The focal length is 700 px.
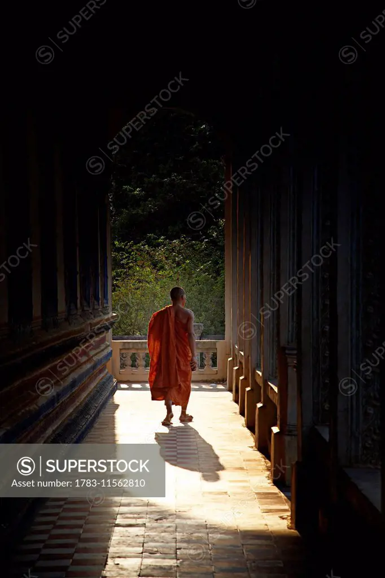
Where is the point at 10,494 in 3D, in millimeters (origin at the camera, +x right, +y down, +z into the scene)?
(-1275, 1437, 4902)

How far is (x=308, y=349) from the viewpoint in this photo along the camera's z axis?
5.24 m

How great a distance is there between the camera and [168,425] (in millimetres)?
9945

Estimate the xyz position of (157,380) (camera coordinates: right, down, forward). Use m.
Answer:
(-0.50, 1.32, 10.16)

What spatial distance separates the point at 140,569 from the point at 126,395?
878 centimetres

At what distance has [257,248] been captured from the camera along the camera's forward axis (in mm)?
9414

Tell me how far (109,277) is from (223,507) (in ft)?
28.7

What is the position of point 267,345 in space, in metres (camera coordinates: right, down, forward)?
(0.85, 0.63, 7.88)

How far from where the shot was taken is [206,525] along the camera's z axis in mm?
5266

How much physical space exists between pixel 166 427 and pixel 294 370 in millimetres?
3986

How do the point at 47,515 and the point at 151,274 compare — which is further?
the point at 151,274

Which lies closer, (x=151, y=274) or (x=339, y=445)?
(x=339, y=445)

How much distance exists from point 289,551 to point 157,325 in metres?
5.87

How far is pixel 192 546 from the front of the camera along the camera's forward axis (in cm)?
480

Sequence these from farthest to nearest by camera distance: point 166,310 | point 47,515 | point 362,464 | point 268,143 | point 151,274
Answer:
point 151,274 → point 166,310 → point 268,143 → point 47,515 → point 362,464

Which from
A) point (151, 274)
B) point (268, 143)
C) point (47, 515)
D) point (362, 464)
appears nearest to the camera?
point (362, 464)

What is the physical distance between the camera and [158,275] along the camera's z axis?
19047 millimetres

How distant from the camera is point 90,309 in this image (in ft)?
35.6

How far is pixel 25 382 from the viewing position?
5695 millimetres

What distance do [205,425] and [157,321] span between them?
5.50 ft

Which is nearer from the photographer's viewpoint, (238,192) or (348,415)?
(348,415)

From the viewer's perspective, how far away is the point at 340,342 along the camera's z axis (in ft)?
13.7

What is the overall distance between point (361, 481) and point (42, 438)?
3.30 meters
